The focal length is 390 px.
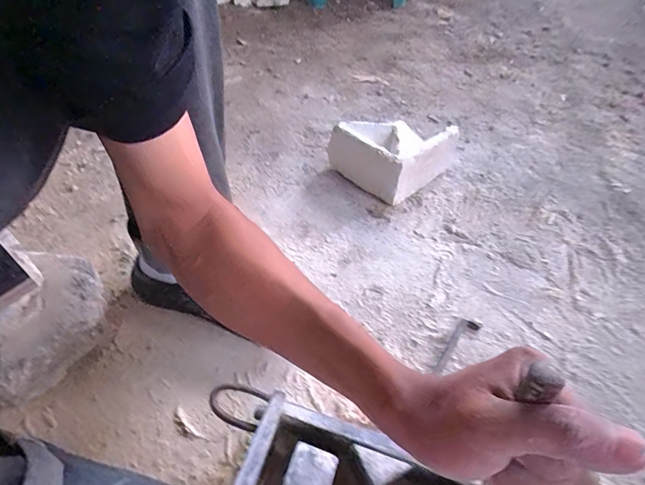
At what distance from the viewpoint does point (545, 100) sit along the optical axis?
3.669ft

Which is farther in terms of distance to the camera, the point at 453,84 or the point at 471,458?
the point at 453,84

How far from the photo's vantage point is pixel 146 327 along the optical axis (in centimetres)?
55.4

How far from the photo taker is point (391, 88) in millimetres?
1067

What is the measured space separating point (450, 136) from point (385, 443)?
58.0 centimetres

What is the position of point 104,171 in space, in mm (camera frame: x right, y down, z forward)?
(-445, -144, 803)

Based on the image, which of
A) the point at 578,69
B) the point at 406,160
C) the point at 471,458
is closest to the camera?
the point at 471,458

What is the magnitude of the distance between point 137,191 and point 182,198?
3.9 centimetres

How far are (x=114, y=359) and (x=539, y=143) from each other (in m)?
0.975

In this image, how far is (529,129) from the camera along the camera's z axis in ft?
3.205

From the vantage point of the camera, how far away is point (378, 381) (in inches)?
9.38

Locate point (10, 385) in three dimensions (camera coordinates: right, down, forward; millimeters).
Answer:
(-357, 164, 450)

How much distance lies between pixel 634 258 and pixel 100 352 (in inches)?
35.22

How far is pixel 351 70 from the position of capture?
115.5 centimetres

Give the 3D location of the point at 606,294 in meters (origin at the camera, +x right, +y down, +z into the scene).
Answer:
(0.473, 0.086, 0.653)

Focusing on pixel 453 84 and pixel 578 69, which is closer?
pixel 453 84

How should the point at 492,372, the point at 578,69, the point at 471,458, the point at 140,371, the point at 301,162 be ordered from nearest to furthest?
the point at 471,458 < the point at 492,372 < the point at 140,371 < the point at 301,162 < the point at 578,69

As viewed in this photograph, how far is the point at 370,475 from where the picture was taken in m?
0.342

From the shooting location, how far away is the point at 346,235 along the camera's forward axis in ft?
2.262

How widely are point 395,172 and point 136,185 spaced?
1.571 ft

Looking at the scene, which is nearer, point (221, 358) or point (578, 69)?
point (221, 358)

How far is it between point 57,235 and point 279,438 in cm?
54.0

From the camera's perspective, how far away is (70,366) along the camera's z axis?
0.500 metres
